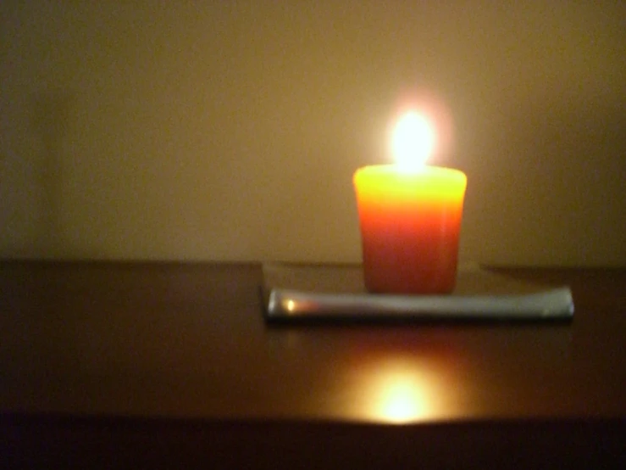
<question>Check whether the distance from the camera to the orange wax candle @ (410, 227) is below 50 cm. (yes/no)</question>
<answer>yes</answer>
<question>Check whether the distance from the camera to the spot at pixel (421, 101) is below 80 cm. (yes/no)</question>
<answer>yes</answer>
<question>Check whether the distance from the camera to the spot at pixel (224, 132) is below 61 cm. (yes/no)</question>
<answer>yes</answer>
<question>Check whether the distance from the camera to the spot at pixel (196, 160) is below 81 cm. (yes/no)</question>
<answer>yes</answer>
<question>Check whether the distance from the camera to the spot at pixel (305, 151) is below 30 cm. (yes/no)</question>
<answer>no</answer>
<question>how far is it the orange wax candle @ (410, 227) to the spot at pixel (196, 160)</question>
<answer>Roughly 6.3 in in a straight line.</answer>
